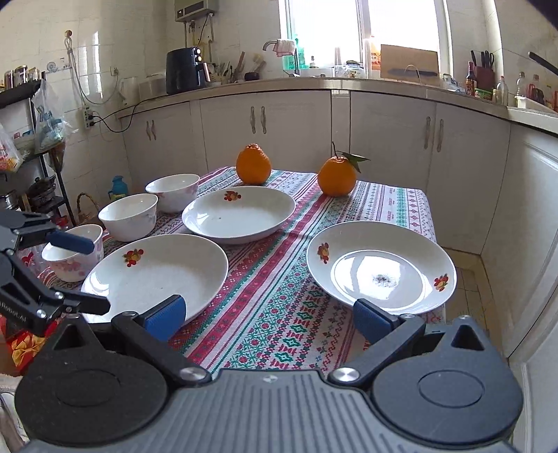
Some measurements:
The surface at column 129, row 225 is 3.7 cm above the table.
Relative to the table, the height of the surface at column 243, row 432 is 15.1 cm.
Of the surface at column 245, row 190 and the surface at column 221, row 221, the surface at column 221, row 221 is lower.
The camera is 19.8 cm above the table.
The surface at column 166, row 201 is 3.4 cm above the table.
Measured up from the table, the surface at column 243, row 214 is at 0.0 cm.
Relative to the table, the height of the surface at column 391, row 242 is 1.7 cm.
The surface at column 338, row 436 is 14.9 cm above the table.
